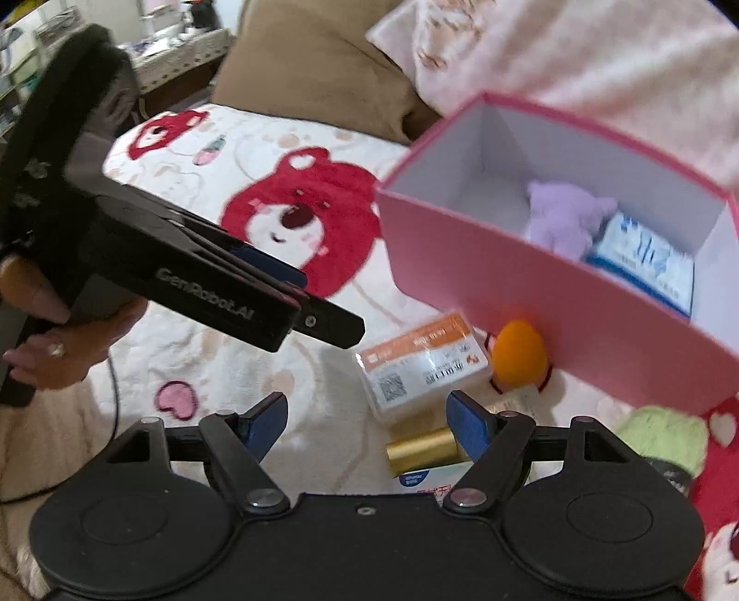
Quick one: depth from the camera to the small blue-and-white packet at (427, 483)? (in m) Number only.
0.194
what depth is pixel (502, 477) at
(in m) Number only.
0.064
